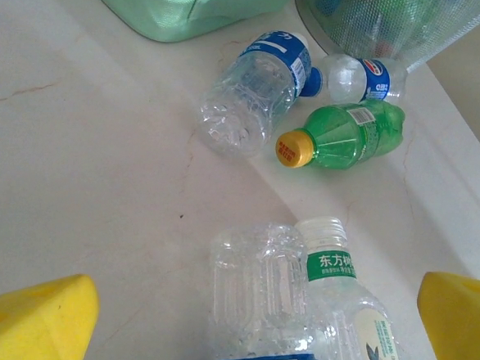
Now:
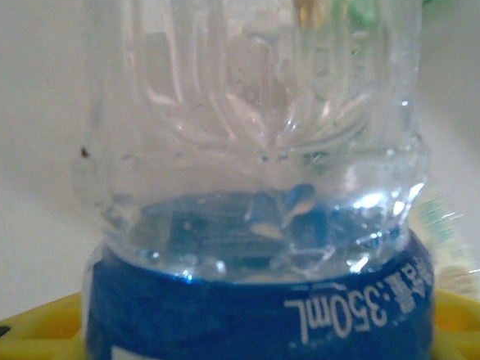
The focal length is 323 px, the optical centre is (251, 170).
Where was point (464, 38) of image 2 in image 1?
[383, 186]
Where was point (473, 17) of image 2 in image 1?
[387, 173]
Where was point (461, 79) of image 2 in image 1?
[383, 215]
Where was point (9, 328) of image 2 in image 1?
on the gripper
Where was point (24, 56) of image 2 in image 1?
[80, 154]
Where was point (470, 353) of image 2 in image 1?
on the gripper
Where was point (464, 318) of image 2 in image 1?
on the gripper
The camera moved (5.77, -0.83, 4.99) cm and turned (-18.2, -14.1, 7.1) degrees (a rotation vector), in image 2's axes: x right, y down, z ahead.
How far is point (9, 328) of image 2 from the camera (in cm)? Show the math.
Match in image 1: it moves with the camera, so can't triangulate
Estimated depth ≈ 6.4 cm
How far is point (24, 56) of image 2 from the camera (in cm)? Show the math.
Match in image 1: (80, 154)
Lens distortion: small
With the camera's turn undone = (80, 154) rotated by (18.2, 14.1, -7.1) degrees = (159, 69)
Shift in x = 159 - 24 = 135 px
Pixels from centre = 159 - 251 = -92 px
Depth = (focal length * move right - pixels from centre * move ahead) / shift = (323 * 5.77 - (-92) * 4.99) / 135 = (1863.71 - (-459.08)) / 135 = 2322.79 / 135 = 17.2 cm
